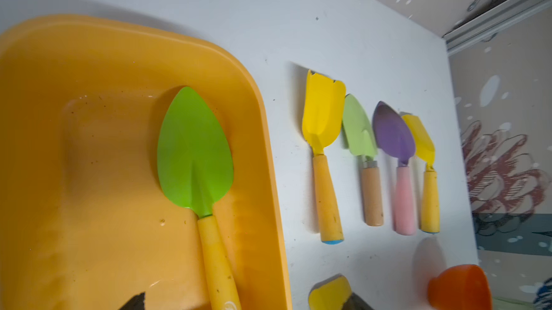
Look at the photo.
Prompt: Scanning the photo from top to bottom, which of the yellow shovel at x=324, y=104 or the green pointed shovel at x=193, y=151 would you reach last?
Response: The green pointed shovel

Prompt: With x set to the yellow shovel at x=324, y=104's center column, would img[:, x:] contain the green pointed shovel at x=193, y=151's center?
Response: No

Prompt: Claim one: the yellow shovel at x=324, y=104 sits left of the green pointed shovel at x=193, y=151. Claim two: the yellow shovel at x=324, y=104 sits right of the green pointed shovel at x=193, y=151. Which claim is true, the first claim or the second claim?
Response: The second claim

